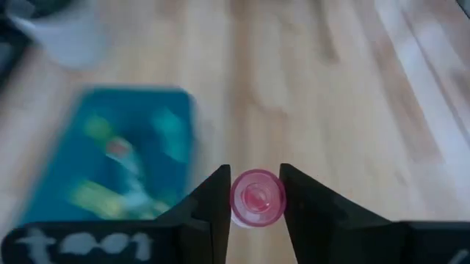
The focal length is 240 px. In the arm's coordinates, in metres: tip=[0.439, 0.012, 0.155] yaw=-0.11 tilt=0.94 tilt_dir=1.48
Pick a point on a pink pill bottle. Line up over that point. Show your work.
Pink pill bottle: pixel (257, 198)
Spot straight below the gripper: (252, 239)
Gap right in the image ≈ -0.001 m
Gap up in the image ≈ -0.015 m (measured in the arm's xy plane; from this camera angle, the point appears above the landing spot)
Image right, in the arm's axes = (cos(yaw), sin(yaw)) = (cos(-0.11), sin(-0.11)) = (0.994, -0.110)
Image up, in the arm's axes = (-sin(yaw), cos(yaw)) = (0.110, 0.994)
Move = gap right * image right + gap up * image up = -0.001 * (0.994, -0.110) + (-0.015) * (0.110, 0.994) = (-0.003, -0.015) m
Target = tip + move = (0.439, 0.012) + (-0.003, -0.015) = (0.436, -0.003) m
Distance to move = sqrt((-0.003)^2 + (-0.015)^2) = 0.015 m
Lined up already (within 0.02 m)? 0.015 < 0.02, so yes
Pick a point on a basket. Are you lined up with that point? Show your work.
Basket: pixel (51, 184)
Spot straight below the gripper: (252, 239)
Gap right in the image ≈ -0.182 m
Gap up in the image ≈ 0.035 m
Image right, in the arm's axes = (cos(yaw), sin(yaw)) = (cos(-0.11), sin(-0.11)) = (0.994, -0.110)
Image up, in the arm's axes = (-sin(yaw), cos(yaw)) = (0.110, 0.994)
Move = gap right * image right + gap up * image up = -0.182 * (0.994, -0.110) + 0.035 * (0.110, 0.994) = (-0.177, 0.055) m
Target = tip + move = (0.439, 0.012) + (-0.177, 0.055) = (0.262, 0.067) m
Distance to move = sqrt((-0.177)^2 + 0.055^2) = 0.185 m
Lined up (within 0.02 m)? 0.185 >= 0.02, so no
